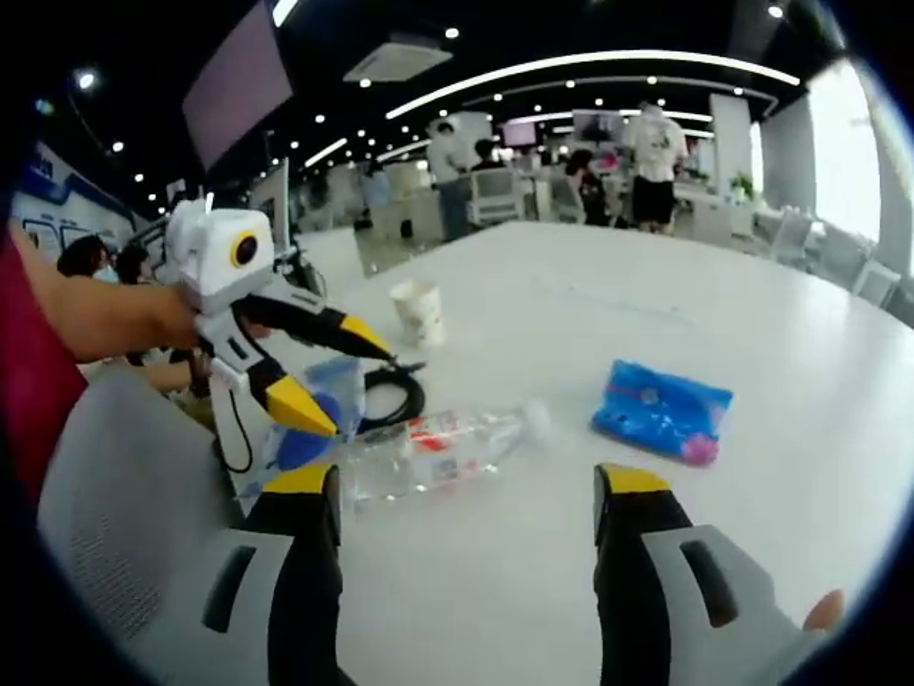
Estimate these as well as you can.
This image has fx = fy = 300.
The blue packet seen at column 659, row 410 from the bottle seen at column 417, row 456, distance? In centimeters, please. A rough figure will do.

Somewhere around 22 cm.

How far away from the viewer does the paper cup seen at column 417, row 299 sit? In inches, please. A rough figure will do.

16 in from the camera.

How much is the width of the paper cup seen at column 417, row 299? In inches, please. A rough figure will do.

Probably around 2 in.

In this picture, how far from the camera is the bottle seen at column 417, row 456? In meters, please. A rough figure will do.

The bottle seen at column 417, row 456 sits about 0.21 m away.

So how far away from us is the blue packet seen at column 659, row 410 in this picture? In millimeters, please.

I'd say 234 mm.

